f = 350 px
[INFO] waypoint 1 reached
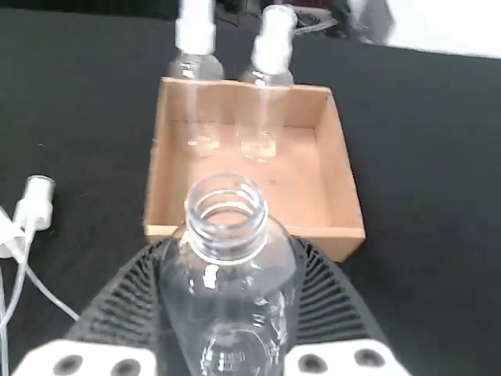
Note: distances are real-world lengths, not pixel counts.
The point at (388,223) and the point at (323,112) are 11 cm apart.
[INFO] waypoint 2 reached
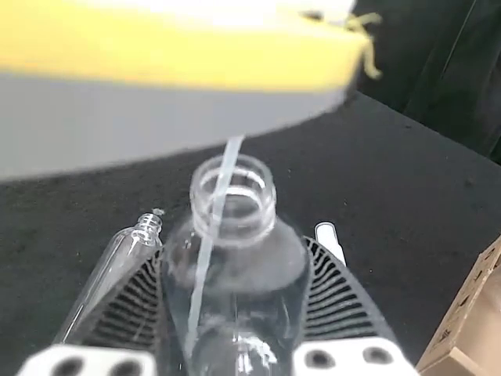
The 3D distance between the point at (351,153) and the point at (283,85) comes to 30 cm.
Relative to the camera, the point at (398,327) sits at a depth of 26 cm.
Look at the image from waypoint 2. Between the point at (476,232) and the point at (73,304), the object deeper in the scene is the point at (476,232).
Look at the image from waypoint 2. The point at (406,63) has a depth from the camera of 81 cm.
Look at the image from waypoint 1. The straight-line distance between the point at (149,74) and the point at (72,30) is 11 cm.
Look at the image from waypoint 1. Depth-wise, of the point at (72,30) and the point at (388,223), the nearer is the point at (388,223).
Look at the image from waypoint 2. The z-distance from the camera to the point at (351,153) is 38 cm.
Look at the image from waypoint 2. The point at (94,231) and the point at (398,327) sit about 25 cm from each other.
